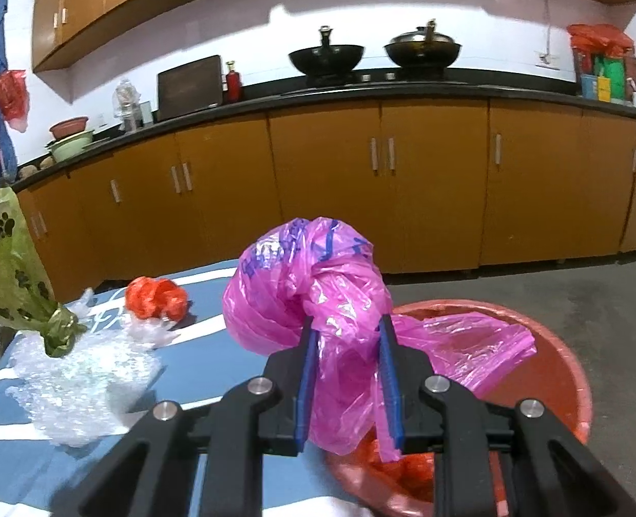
(1) Estimate the real-world distance between the red crumpled bag at (155, 299) and the pink plastic bag at (309, 293). (Unit: centimetres)
Solution: 32.8
(2) Using depth, how far is point (588, 260) from the red basin at (555, 375)? (Unit: centimetres)
Solution: 135.4
(3) If I'm looking through this camera, how far away is point (288, 24)? (Unit: centimetres)
Solution: 125.4
(4) Would you say point (588, 260) is behind the red basin at (555, 375), depth-wise, from the camera's view?
Solution: yes
(5) Which is further into the scene, the pink plastic bag at (309, 293) or the red crumpled bag at (155, 299)?
Solution: red crumpled bag
(6) how far away is point (177, 99) from the camera in this shot
(Unit: centimetres)
Solution: 144.1
(7) Distance of point (288, 24) relative to point (318, 426)? (Unit: centimetres)
Solution: 168.2
